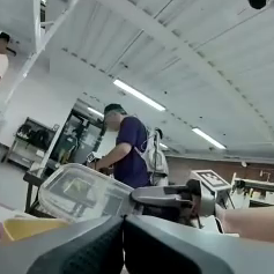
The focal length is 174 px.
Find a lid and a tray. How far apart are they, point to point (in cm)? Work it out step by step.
Lid: pixel (82, 193), depth ~ 27.6 cm
Tray: pixel (25, 230), depth ~ 26.0 cm
Difference across the image ~ 12.4 cm
Depth difference = 27.6 - 26.0 = 1.6 cm
Straight-line distance = sqrt(difference across the image**2 + depth difference**2) = sqrt(12.4**2 + 1.6**2) = 12.5 cm
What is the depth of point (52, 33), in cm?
104.7
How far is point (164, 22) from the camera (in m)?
2.096
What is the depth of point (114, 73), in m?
3.824
